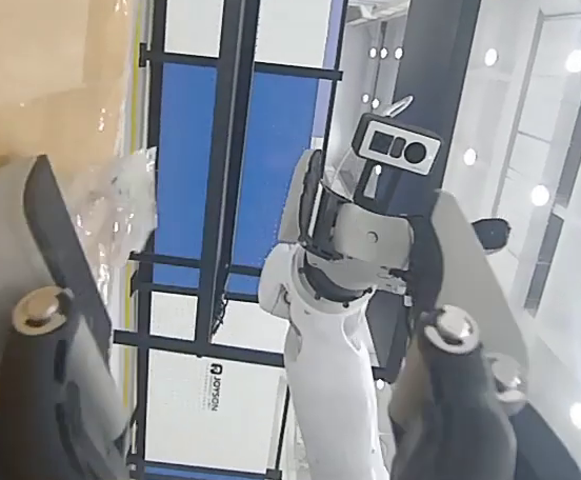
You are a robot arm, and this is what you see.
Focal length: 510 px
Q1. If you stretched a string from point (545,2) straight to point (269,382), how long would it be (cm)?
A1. 437 cm

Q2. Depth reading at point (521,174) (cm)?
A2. 514 cm

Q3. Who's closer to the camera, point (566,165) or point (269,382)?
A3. point (269,382)

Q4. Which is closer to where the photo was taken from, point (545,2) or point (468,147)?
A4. point (545,2)

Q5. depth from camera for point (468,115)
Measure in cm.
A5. 537 cm

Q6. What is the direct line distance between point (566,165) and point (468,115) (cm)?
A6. 108 cm

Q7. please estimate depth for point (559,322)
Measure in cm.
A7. 499 cm

